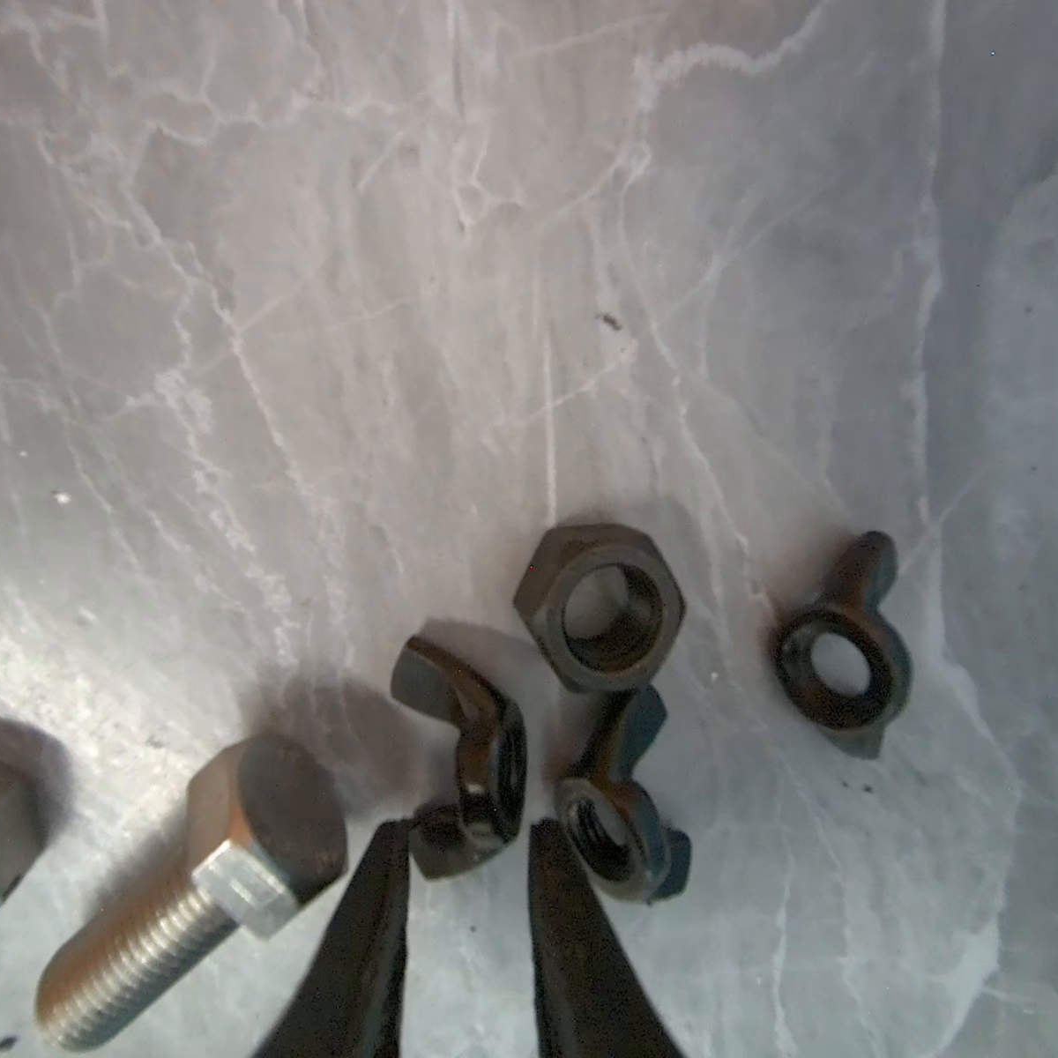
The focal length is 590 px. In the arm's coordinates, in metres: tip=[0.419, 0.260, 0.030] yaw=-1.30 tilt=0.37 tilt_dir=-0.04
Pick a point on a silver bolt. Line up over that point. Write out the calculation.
Silver bolt: pixel (261, 857)
Spot straight below the gripper: (460, 839)
Error right in the image ≈ -0.028 m
Error up in the image ≈ 0.009 m (as if seen from straight overhead; perspective puts the point's pixel below the landing spot)
Image right, in the arm's axes = (cos(yaw), sin(yaw)) = (cos(-1.30), sin(-1.30)) = (0.267, -0.964)
Image up, in the arm's axes = (-sin(yaw), cos(yaw)) = (0.964, 0.267)
Move = error right × image right + error up × image up = -0.028 × (0.267, -0.964) + 0.009 × (0.964, 0.267) = (0.001, 0.029) m
New position = tip + move = (0.419, 0.260) + (0.001, 0.029) = (0.420, 0.289) m
Length of the move = √(0.001² + 0.029²) = 0.029 m
Already lined up (within 0.02 m)? 0.029 ≥ 0.02, so no
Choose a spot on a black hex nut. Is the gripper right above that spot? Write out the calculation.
Black hex nut: pixel (614, 659)
Spot straight below the gripper: (460, 839)
Error right in the image ≈ 0.025 m
Error up in the image ≈ 0.028 m
Image right, in the arm's axes = (cos(yaw), sin(yaw)) = (cos(-1.30), sin(-1.30)) = (0.267, -0.964)
Image up, in the arm's axes = (-sin(yaw), cos(yaw)) = (0.964, 0.267)
Move = error right × image right + error up × image up = 0.025 × (0.267, -0.964) + 0.028 × (0.964, 0.267) = (0.034, -0.017) m
New position = tip + move = (0.419, 0.260) + (0.034, -0.017) = (0.453, 0.243) m
Length of the move = √(0.034² + (-0.017)²) = 0.038 m
Lined up (within 0.02 m)? 0.038 ≥ 0.02, so no
